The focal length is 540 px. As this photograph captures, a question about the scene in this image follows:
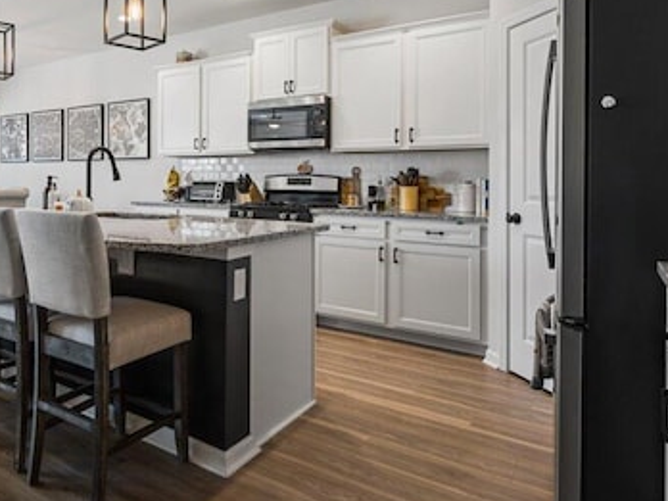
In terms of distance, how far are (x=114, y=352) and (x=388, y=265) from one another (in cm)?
254

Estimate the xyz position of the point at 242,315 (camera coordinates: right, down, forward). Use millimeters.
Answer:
(-391, 268, 2271)

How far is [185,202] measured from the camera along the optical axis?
17.3 feet

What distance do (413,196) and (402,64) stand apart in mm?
1006

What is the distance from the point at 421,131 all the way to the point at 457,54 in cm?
59

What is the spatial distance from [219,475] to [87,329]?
32.1 inches

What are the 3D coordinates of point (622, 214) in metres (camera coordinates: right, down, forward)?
(0.82, -0.12, 1.76)

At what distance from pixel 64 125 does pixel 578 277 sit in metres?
6.53

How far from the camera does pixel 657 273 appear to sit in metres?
1.76

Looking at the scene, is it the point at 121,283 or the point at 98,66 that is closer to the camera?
the point at 121,283

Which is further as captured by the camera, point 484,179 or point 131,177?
point 131,177

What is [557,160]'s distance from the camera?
185 cm

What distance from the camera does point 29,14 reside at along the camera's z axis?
468 cm

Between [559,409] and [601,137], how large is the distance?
87 cm

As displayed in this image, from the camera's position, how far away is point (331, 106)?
175 inches

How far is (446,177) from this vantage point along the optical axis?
4.43 m

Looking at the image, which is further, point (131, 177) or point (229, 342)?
point (131, 177)

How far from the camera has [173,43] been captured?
18.6ft

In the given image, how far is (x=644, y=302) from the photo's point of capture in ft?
5.84

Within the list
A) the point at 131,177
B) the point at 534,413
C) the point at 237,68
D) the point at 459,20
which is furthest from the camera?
the point at 131,177

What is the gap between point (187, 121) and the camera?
522 centimetres

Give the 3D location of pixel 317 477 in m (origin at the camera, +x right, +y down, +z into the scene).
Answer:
(-0.09, 0.89, 2.27)

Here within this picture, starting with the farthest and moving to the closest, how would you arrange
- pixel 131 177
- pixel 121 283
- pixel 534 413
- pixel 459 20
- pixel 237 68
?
1. pixel 131 177
2. pixel 237 68
3. pixel 459 20
4. pixel 534 413
5. pixel 121 283
